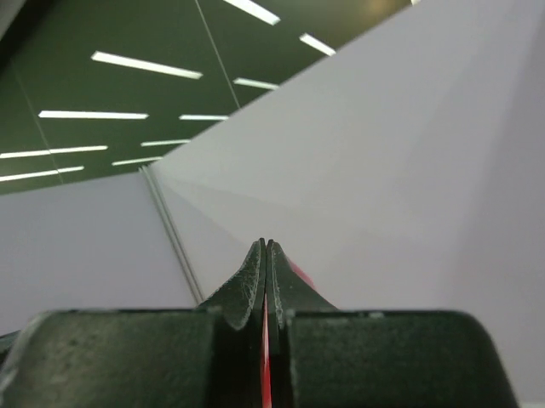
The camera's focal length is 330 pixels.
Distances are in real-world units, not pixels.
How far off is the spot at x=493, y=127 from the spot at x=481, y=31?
~19.3 centimeters
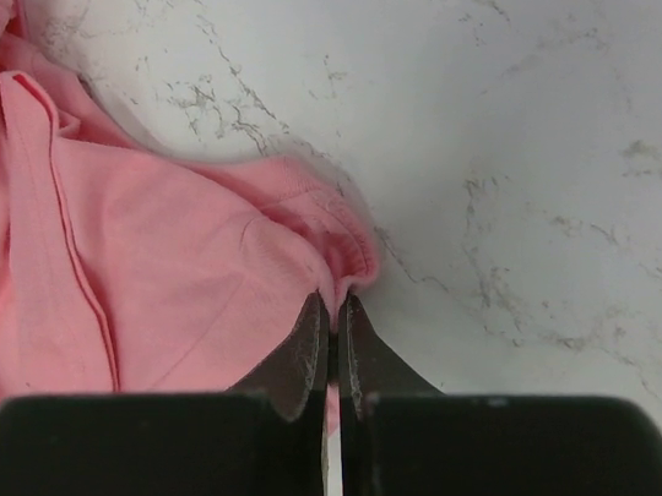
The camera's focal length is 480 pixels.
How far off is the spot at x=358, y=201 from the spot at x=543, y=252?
~5.5 centimeters
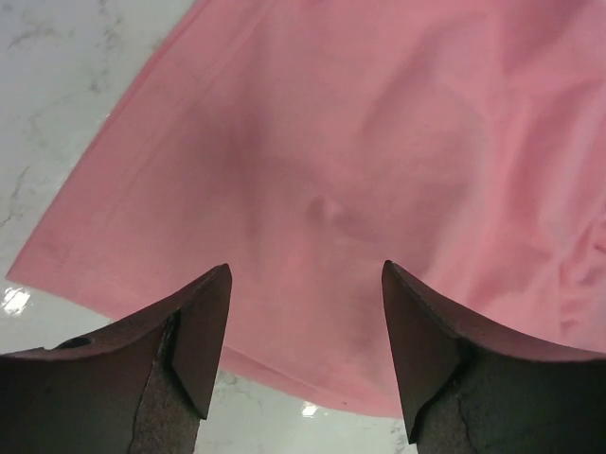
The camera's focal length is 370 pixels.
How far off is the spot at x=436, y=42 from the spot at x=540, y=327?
~23.4 centimeters
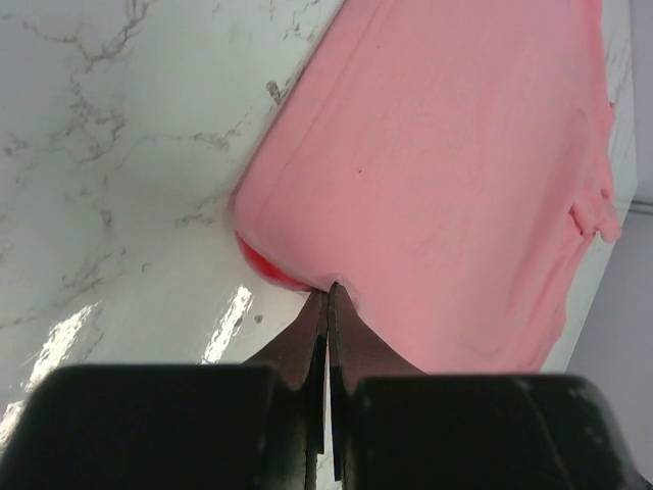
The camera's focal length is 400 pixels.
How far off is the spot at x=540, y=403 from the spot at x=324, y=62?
~19.1 centimeters
